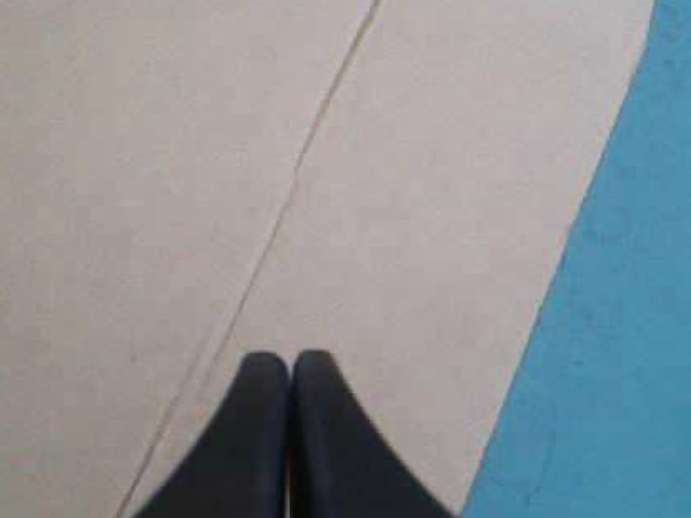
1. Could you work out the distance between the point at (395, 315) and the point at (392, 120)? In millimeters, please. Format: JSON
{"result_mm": 74}
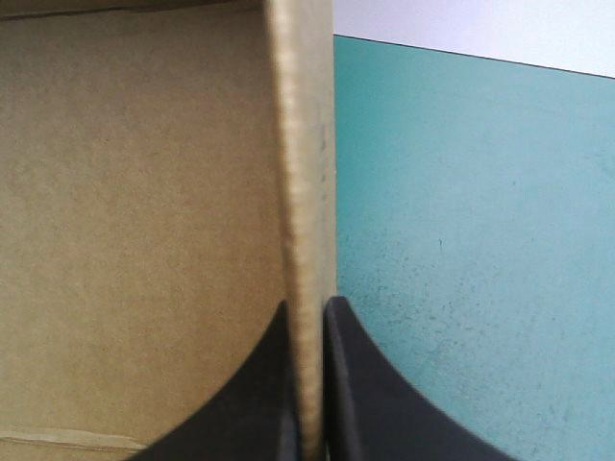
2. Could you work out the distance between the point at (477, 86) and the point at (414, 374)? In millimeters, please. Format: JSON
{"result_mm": 295}
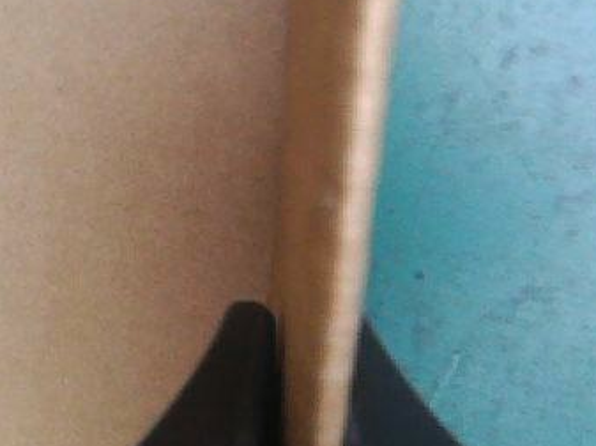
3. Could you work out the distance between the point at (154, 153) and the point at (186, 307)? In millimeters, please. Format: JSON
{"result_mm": 32}
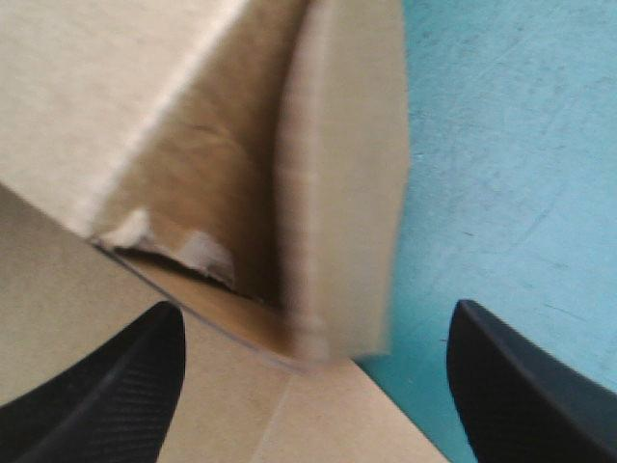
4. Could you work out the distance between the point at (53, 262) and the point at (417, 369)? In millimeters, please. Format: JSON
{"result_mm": 218}
